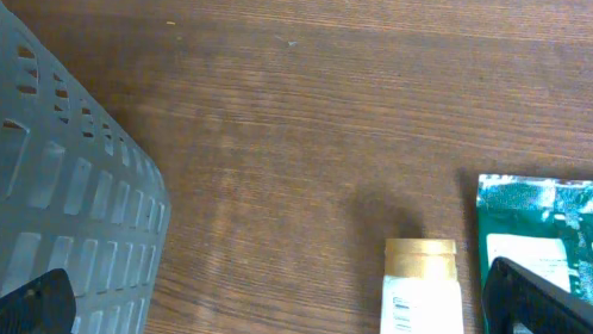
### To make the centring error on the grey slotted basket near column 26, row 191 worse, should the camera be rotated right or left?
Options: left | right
right

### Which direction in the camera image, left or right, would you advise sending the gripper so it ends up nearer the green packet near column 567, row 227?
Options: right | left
right

